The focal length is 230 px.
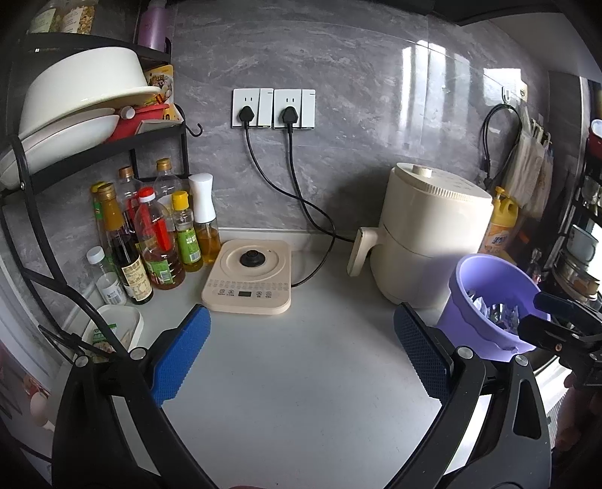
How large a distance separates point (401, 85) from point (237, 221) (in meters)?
0.518

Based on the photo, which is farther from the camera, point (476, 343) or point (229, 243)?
point (229, 243)

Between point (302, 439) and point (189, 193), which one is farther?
point (189, 193)

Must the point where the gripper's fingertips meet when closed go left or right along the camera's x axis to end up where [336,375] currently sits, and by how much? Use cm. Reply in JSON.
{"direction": "right", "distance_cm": 5.5}

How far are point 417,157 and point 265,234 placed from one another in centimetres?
42.8

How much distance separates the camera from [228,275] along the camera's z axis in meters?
0.457

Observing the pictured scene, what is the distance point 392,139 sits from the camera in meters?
0.466

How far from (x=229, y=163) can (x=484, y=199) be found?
0.528m

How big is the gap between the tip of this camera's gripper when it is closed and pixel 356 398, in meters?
0.254

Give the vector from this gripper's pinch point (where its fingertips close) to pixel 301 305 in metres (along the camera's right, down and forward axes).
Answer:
(0.003, 0.088, 0.305)

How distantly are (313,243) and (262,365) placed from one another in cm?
34.3

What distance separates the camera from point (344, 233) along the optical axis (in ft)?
1.932

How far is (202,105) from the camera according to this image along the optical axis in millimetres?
412

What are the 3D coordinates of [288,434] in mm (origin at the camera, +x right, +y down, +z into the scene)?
(-15, 252, 225)

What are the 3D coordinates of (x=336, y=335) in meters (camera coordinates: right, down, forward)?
(0.064, 0.163, 0.376)

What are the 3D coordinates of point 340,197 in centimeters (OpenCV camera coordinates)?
(9.7, -10.6, 54.3)

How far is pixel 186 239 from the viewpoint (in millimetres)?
455

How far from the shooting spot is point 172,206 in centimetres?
42.3

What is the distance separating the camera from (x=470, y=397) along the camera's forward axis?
0.042 m

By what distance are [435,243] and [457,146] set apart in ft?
1.099

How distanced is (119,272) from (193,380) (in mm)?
249

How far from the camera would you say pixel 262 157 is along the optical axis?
0.486 metres

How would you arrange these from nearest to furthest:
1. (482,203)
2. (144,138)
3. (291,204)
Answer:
(144,138) → (482,203) → (291,204)

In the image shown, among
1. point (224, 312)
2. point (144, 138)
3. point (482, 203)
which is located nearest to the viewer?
point (144, 138)

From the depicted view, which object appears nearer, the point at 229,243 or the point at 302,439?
the point at 302,439

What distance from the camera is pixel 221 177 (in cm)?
50.5

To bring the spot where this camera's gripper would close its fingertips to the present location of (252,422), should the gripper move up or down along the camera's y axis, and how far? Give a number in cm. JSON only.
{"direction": "down", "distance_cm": 20.8}
